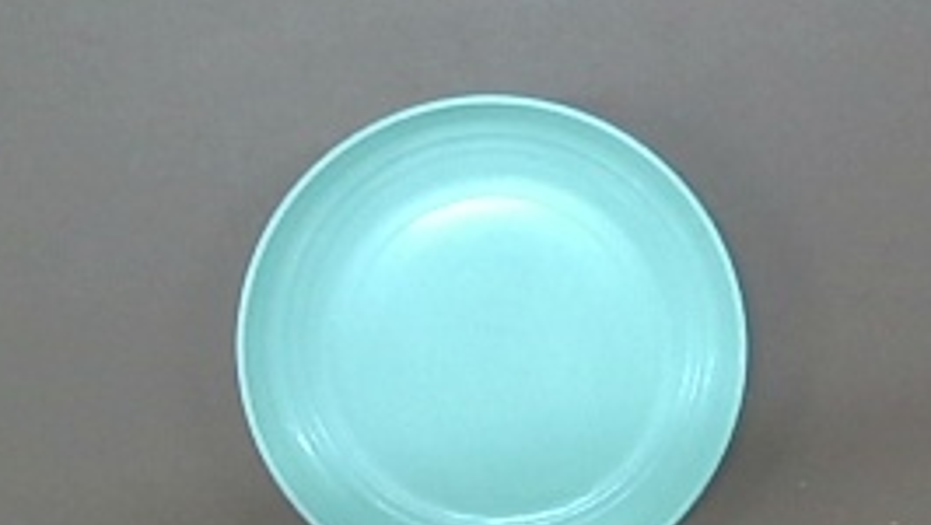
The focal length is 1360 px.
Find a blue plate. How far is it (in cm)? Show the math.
Position in the image: (488, 327)
Endpoints: (239, 348), (743, 348)
Size in pixels = 743 - 239 = 504 px
Real size ≈ 19.7 cm
Depth = focal length · real size / size in pixels = 1360 · 19.7 / 504 = 53.2 cm
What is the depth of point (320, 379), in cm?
54.5
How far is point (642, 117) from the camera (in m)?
0.543
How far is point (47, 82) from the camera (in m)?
0.535
